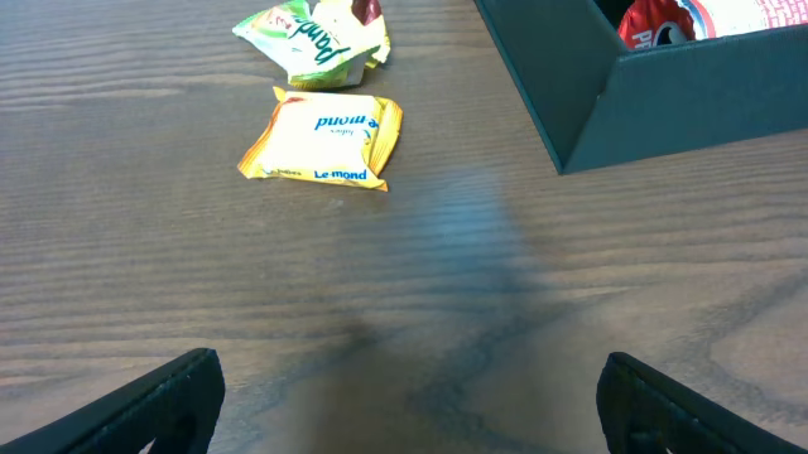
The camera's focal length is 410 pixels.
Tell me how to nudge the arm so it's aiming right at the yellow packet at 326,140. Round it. Left 4 cm, up 2 cm
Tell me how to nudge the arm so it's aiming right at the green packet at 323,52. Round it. Left 5 cm, up 6 cm
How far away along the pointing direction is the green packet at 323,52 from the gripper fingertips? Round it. 19 cm
